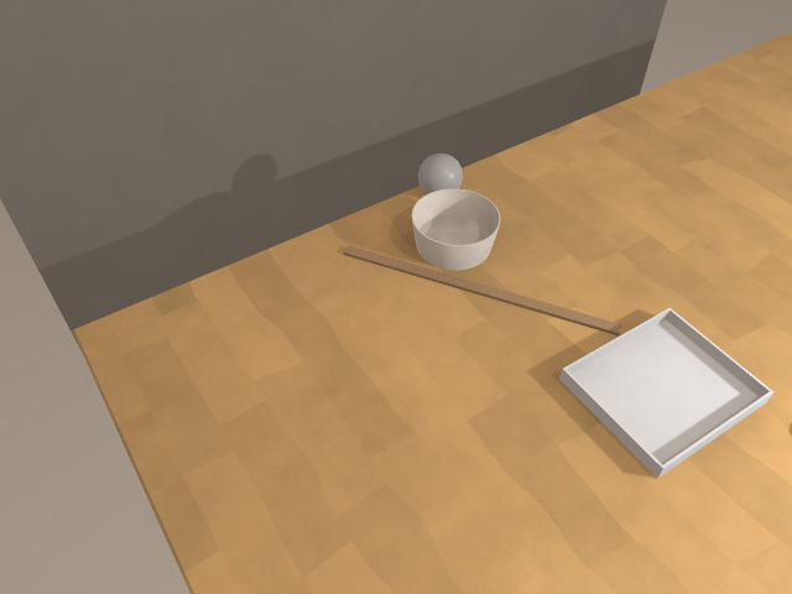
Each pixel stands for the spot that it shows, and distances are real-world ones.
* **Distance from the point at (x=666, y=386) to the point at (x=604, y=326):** 6.8 centimeters
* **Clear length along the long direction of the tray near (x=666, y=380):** 11.1 centimeters
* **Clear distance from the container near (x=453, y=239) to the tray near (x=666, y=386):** 12.9 centimeters
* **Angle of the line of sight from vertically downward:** 43°
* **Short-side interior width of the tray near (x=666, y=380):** 9.4 centimeters
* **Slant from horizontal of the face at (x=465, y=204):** 82°
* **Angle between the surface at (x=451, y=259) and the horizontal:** 81°
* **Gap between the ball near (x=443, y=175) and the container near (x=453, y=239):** 1.5 centimeters
